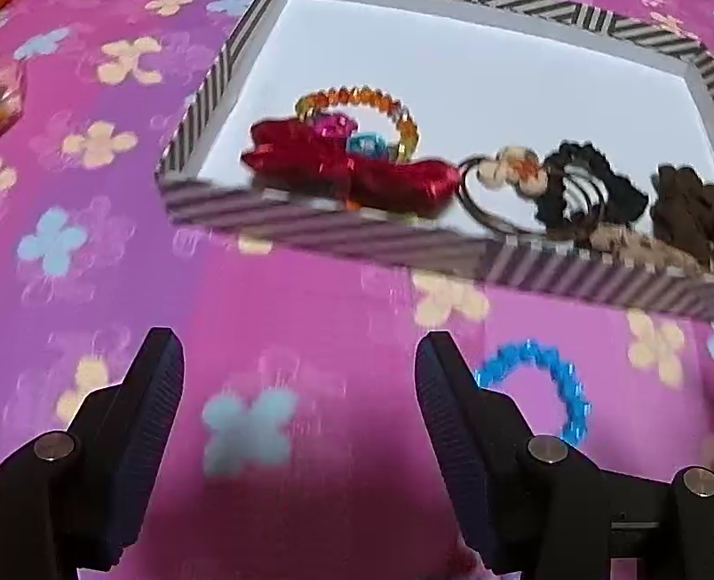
Pixel [648, 312] has a depth from the camera of 247 mm.
In camera coordinates, pixel [361, 433] has a depth of 209 mm.
Pixel [315, 442] sits 205 mm from the camera.
The range from the camera to pixel [487, 499] is 78 mm.
Of pixel [710, 176] and pixel [593, 386], the one nearer the lens is pixel [593, 386].
Pixel [710, 176] and pixel [361, 433] are 277 mm apart.
Along the camera's viewing axis, pixel [258, 263] is 246 mm out.
The Euclidean distance from pixel [593, 386] to pixel [487, 499] measures 171 mm.
